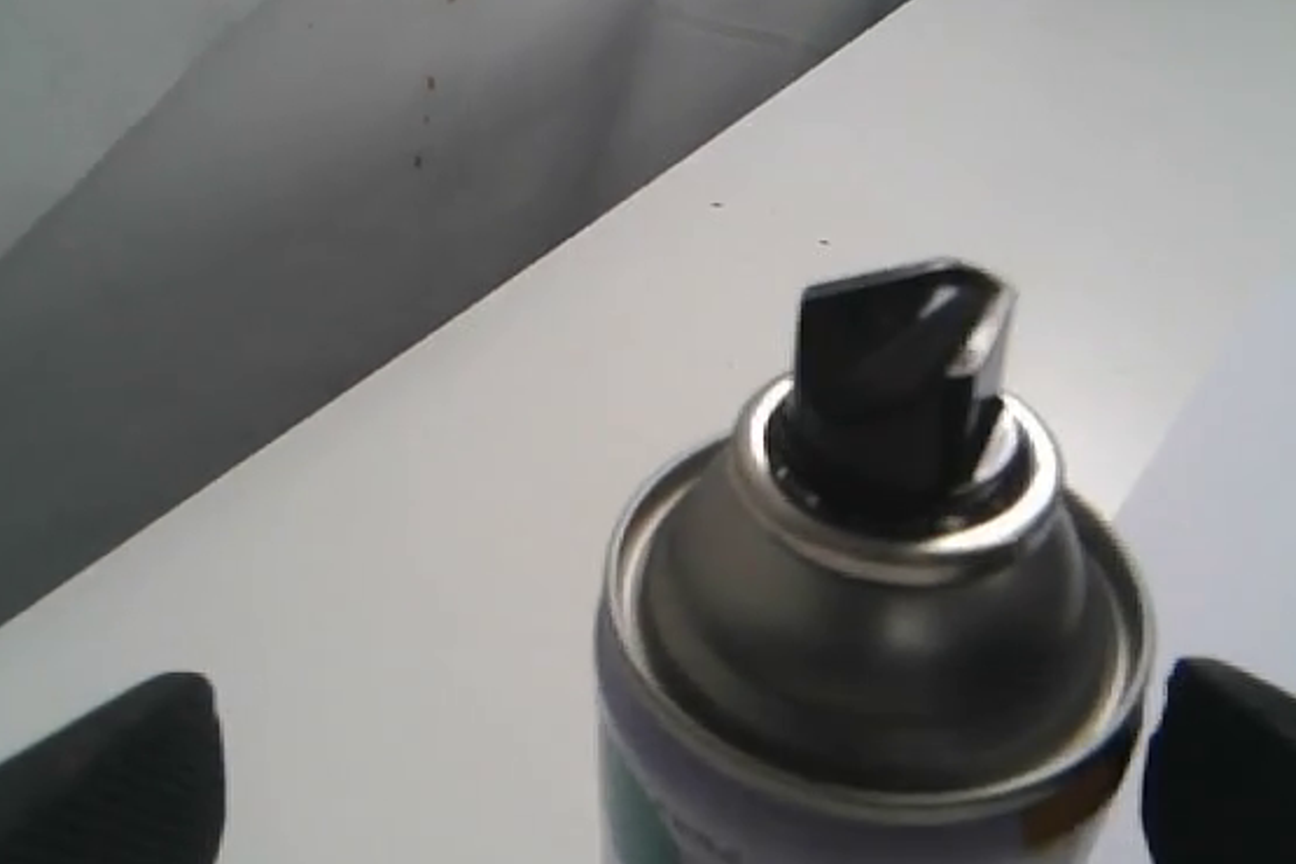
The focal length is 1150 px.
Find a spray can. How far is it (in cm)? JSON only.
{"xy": [876, 640], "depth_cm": 10.9}
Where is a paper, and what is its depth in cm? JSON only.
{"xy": [1276, 519], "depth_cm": 33.8}
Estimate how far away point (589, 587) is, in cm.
31.5
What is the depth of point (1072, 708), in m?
0.113
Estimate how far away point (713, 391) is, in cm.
38.7
